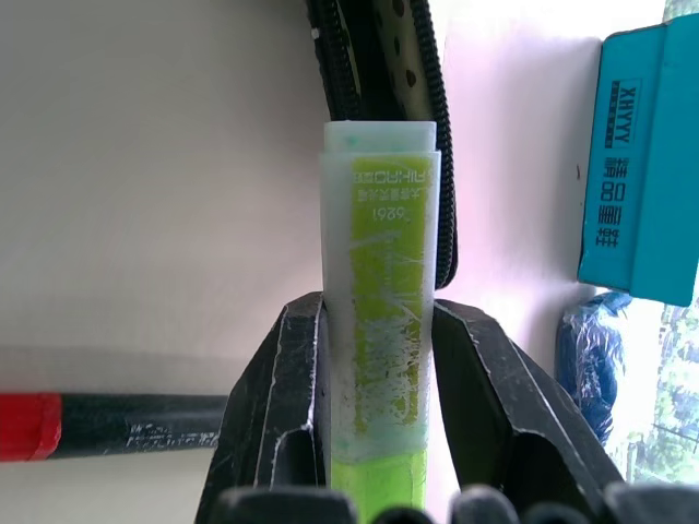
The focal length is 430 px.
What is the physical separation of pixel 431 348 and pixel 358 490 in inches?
1.52

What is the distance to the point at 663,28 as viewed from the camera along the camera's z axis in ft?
0.928

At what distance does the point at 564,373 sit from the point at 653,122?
7.50 inches

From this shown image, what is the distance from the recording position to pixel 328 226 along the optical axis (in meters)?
0.090

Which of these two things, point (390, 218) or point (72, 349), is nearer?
point (390, 218)

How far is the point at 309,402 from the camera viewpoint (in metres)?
0.061

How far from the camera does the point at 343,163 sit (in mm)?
85

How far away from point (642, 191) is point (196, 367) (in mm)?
322

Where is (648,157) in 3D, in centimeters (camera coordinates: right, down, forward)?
(21.5, -7.4, 30.1)

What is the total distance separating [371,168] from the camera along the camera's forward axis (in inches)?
3.31

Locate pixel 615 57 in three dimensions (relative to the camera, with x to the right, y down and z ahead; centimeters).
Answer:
(19.3, -14.5, 30.2)

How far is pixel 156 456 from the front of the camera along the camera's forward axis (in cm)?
13.9

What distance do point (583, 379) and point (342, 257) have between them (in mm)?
304

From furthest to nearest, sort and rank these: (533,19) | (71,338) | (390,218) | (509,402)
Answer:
(533,19) → (71,338) → (390,218) → (509,402)

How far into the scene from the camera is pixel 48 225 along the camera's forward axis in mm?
116

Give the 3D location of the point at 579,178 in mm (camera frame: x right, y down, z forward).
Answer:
(190, -68, 345)

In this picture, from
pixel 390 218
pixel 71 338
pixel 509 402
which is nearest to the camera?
pixel 509 402

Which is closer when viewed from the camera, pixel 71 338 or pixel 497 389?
pixel 497 389

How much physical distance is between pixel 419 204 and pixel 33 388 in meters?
0.114

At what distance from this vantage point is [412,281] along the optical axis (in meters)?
0.090

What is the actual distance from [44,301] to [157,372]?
3.9 cm

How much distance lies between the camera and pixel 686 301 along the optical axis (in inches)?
11.65

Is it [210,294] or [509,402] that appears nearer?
[509,402]
